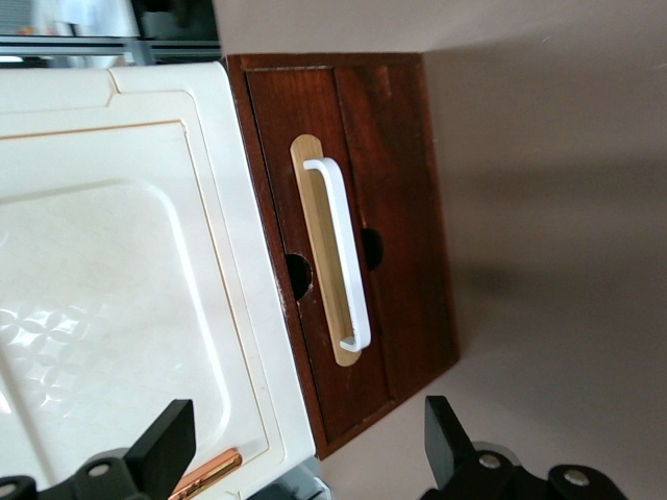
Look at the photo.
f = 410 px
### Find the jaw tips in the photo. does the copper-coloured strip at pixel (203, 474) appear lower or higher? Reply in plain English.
The copper-coloured strip at pixel (203, 474) is lower in the photo.

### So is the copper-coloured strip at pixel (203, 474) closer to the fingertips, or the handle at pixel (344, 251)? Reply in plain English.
The handle is closer.

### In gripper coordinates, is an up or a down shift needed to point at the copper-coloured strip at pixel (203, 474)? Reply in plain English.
It's down.

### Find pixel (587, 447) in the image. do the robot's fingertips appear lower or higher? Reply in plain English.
In the image, the robot's fingertips appear higher than pixel (587, 447).

